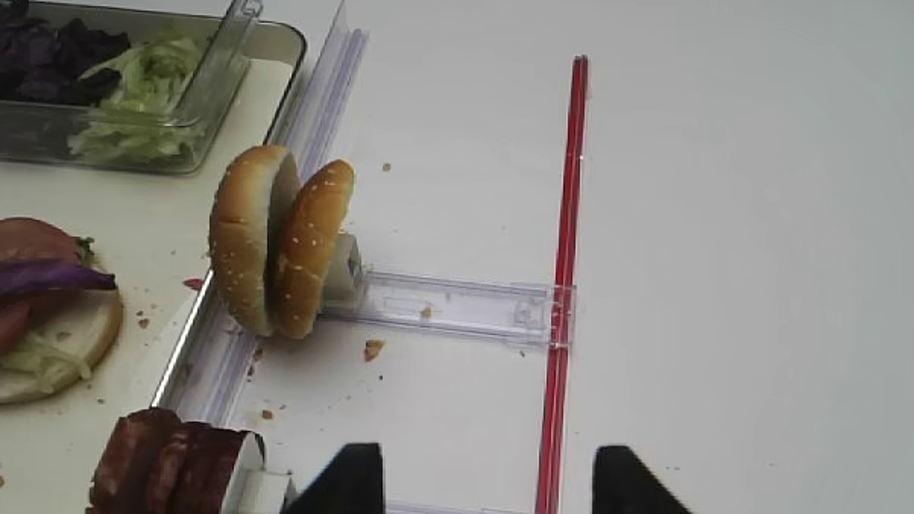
Relative to the red rod located at (551, 446), the pale bottom bun located at (82, 329) is on the left in the image.
For the pale bottom bun located at (82, 329) versus the red rod located at (551, 446) in the camera frame, the vertical direction is up.
